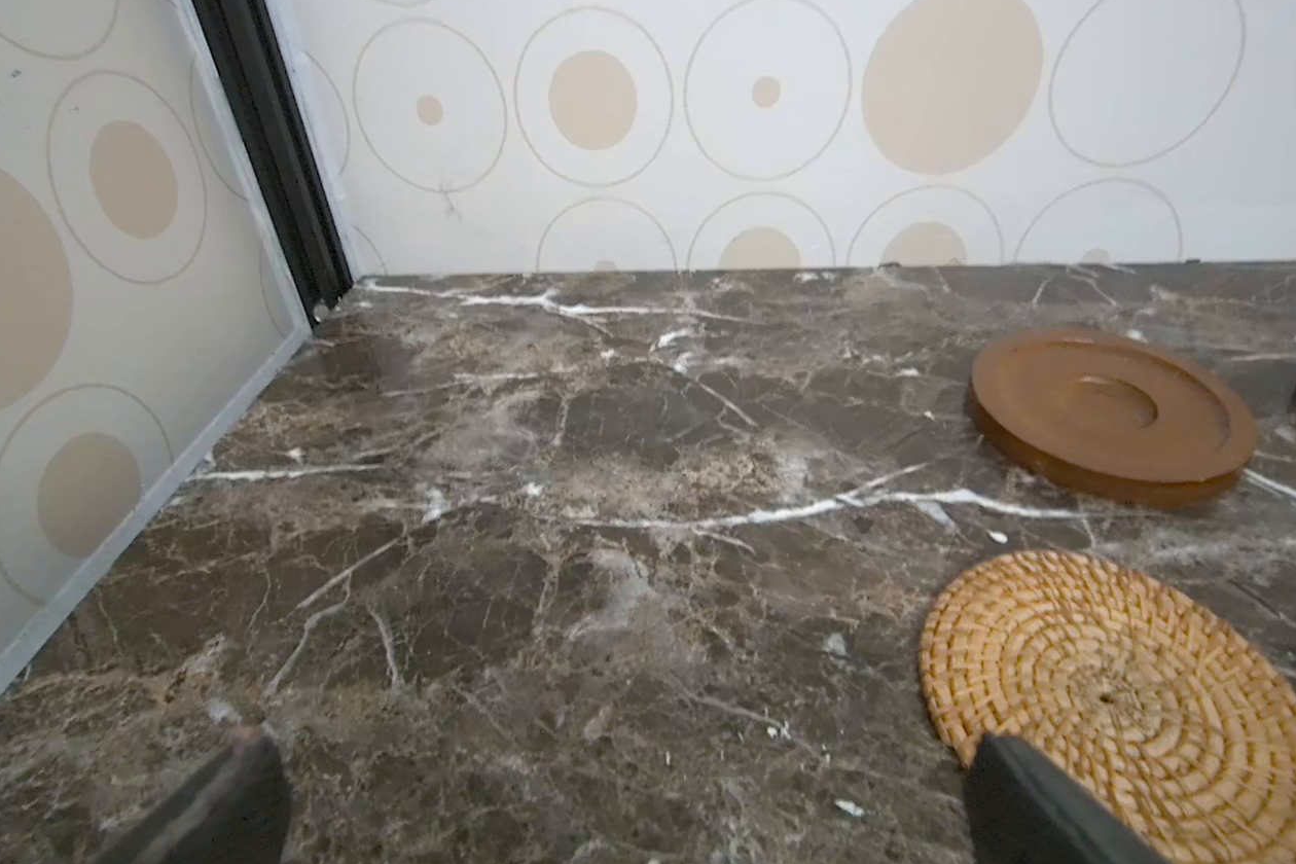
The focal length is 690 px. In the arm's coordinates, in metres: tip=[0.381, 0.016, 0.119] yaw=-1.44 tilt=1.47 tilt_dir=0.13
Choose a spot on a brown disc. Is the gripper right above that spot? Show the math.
Brown disc: at (1087, 403)
Where the gripper would land: below the image
Error right in the image ≈ 0.207 m
Error up in the image ≈ 0.207 m
Image right, in the arm's axes = (cos(yaw), sin(yaw)) = (cos(-1.44), sin(-1.44)) = (0.130, -0.991)
Image up, in the arm's axes = (-sin(yaw), cos(yaw)) = (0.991, 0.130)
Move = error right × image right + error up × image up = 0.207 × (0.130, -0.991) + 0.207 × (0.991, 0.130) = (0.232, -0.178) m
Target = tip + move = (0.381, 0.016) + (0.232, -0.178) = (0.613, -0.162) m
Distance to move = √(0.232² + (-0.178)²) = 0.292 m
Lined up (within 0.02 m)? 0.292 ≥ 0.02, so no
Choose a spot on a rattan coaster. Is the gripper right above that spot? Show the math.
Rattan coaster: at (1074, 656)
Where the gripper would land: below the image
Error right in the image ≈ 0.136 m
Error up in the image ≈ 0.086 m
Image right, in the arm's axes = (cos(yaw), sin(yaw)) = (cos(-1.44), sin(-1.44)) = (0.130, -0.991)
Image up, in the arm's axes = (-sin(yaw), cos(yaw)) = (0.991, 0.130)
Move = error right × image right + error up × image up = 0.136 × (0.130, -0.991) + 0.086 × (0.991, 0.130) = (0.103, -0.124) m
Target = tip + move = (0.381, 0.016) + (0.103, -0.124) = (0.484, -0.108) m
Distance to move = √(0.103² + (-0.124)²) = 0.161 m
Lined up (within 0.02 m)? 0.161 ≥ 0.02, so no
